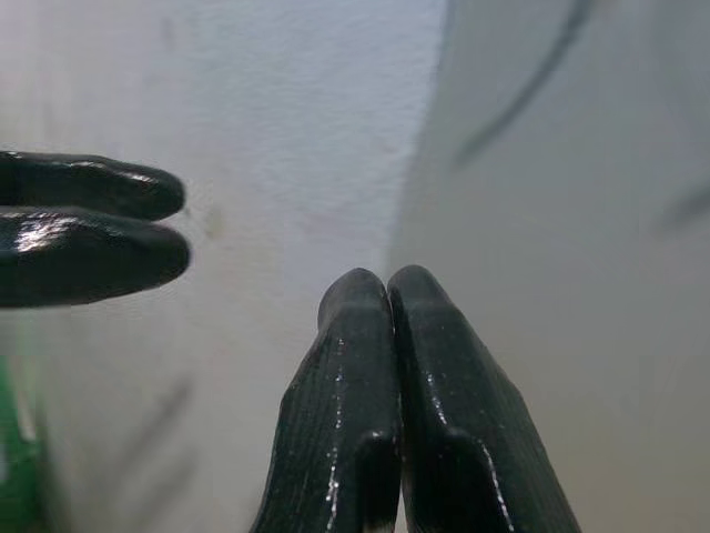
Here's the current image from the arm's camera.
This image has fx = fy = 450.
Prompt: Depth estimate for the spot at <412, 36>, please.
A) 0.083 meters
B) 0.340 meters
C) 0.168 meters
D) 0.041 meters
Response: C

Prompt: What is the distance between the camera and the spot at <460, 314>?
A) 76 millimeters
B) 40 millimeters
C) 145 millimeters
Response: A

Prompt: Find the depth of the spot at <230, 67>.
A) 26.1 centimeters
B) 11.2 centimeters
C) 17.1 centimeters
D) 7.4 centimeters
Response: A

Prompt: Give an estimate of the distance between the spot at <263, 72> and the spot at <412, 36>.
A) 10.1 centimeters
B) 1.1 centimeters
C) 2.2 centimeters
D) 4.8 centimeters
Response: A

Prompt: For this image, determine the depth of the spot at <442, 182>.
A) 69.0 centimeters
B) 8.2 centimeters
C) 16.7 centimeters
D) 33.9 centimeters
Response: C

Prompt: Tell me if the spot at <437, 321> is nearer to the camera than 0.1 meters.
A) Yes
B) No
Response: A

